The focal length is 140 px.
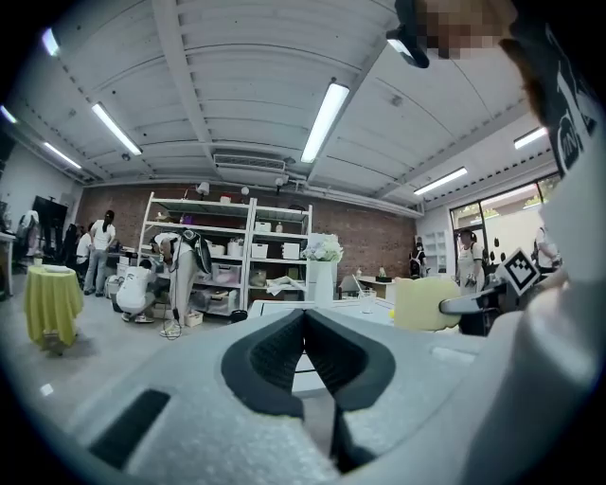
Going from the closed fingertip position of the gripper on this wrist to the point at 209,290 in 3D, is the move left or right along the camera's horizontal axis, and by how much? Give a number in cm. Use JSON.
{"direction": "left", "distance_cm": 143.5}

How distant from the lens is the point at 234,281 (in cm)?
200.1

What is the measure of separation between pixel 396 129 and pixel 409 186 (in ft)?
6.371

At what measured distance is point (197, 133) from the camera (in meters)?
1.515

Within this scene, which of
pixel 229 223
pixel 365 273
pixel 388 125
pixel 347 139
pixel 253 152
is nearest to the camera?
pixel 388 125

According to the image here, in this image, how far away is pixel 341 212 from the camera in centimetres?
345.8

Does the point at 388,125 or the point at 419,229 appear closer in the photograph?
the point at 388,125

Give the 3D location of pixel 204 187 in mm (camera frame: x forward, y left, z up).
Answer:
(2129, 1729, 906)

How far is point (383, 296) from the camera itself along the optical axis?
1936 millimetres

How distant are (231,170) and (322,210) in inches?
84.11

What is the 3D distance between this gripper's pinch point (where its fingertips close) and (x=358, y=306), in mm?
731

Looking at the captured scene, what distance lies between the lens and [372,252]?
11.577 ft

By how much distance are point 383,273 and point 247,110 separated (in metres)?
3.149

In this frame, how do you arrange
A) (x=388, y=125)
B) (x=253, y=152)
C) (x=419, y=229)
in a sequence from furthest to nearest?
(x=419, y=229) > (x=253, y=152) > (x=388, y=125)

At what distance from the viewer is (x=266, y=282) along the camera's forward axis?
213.2cm

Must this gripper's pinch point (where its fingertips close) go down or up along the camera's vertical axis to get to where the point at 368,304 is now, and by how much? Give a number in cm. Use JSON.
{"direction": "down", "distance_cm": 24.9}

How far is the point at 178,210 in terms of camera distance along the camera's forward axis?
7.810ft

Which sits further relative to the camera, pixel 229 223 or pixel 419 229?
pixel 419 229

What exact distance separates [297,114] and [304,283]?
8.491 feet

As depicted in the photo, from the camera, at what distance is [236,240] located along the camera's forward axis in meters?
2.210

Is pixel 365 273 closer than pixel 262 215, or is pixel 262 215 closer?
pixel 262 215

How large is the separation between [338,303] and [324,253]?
32.4 cm

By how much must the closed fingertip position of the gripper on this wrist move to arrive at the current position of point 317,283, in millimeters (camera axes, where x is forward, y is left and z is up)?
(604, -67, -178)

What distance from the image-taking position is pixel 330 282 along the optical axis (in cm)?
71.4

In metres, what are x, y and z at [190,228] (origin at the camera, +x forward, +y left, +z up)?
(2.061, 1.903, 0.172)

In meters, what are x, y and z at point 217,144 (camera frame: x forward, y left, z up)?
(1.802, 1.342, 1.481)

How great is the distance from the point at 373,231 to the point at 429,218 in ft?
7.120
